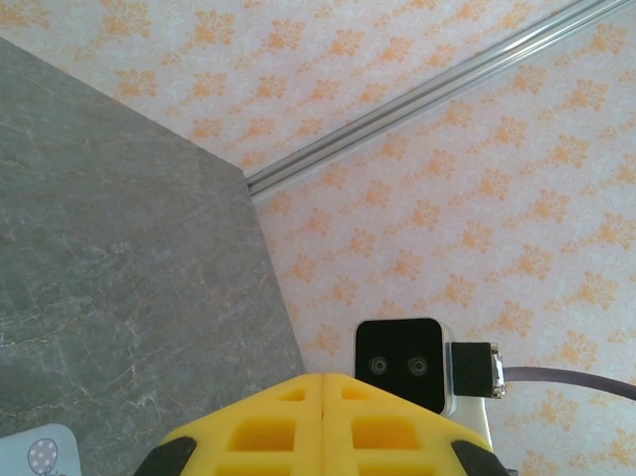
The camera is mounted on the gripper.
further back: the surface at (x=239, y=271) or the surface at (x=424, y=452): The surface at (x=239, y=271)
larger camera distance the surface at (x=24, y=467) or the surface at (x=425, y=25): The surface at (x=425, y=25)
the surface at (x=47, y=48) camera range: 43.5 cm
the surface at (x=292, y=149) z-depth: 79.3 cm
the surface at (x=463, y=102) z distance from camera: 72.3 cm
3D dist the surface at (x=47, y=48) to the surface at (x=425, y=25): 48.5 cm
